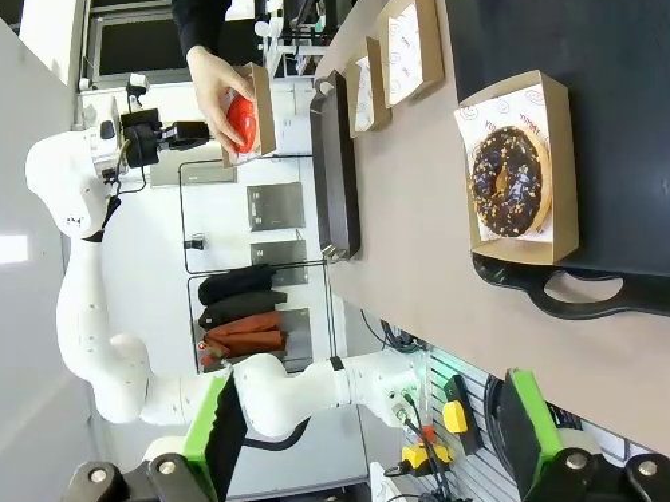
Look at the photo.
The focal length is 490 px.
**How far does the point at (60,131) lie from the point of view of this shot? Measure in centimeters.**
358.1 cm from the camera.

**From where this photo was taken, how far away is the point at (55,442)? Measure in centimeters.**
Its depth is about 288.2 cm.

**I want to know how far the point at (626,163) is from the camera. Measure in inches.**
Estimated at 11.2 in.

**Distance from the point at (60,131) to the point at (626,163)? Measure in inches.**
Around 167.5 in.

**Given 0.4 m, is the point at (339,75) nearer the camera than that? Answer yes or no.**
No

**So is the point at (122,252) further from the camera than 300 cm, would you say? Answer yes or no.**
Yes

